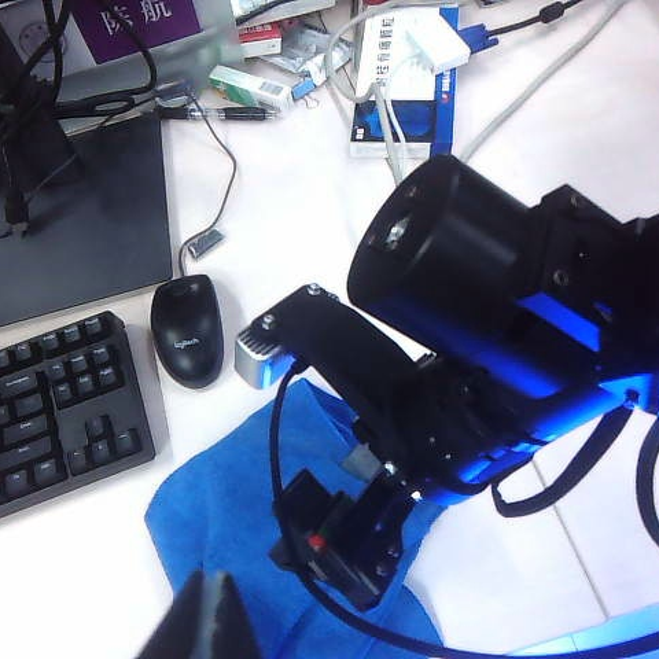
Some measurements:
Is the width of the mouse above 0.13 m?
no
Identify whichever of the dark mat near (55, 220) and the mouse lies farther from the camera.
the dark mat
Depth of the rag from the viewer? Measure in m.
0.463 m
